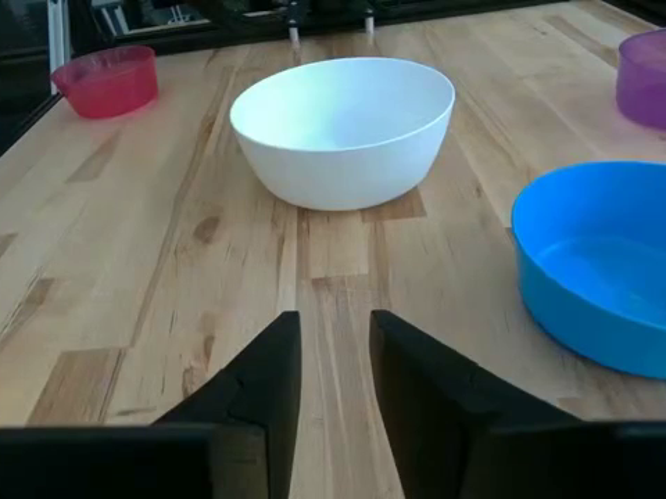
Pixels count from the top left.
<question>is the blue bowl at 630,270 more right than the gripper fingers
[a] No [b] Yes</question>
<answer>[b]</answer>
<question>What about the white bowl at 343,125, within 20 cm of the jaw tips?
[a] Yes [b] No</question>
<answer>[b]</answer>
<question>Tell me the along-axis distance from the gripper's tips to the blue bowl at 630,270.
[a] 13.1 cm [b] 3.3 cm [c] 6.6 cm</question>
<answer>[a]</answer>
